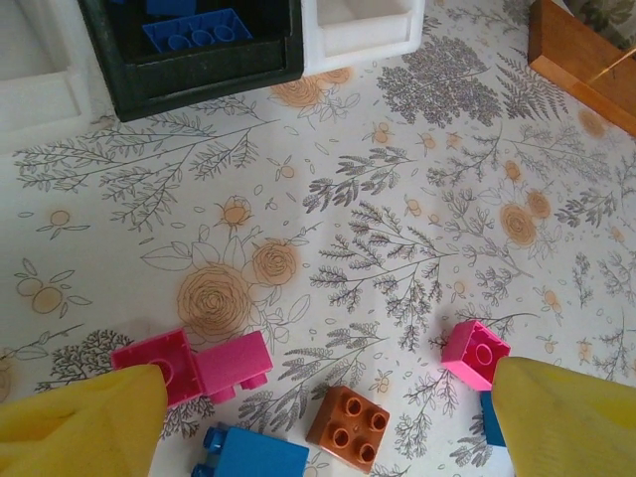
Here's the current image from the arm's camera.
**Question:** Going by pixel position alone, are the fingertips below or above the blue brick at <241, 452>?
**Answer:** Above.

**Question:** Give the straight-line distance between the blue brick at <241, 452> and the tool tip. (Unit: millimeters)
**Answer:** 96 mm.

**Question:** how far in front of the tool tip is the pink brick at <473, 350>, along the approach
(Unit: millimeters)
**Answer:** 118 mm.

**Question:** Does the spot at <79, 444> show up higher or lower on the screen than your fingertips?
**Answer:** Lower.

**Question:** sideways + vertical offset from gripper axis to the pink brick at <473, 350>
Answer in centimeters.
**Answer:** Right by 9.3 cm, down by 9.6 cm.

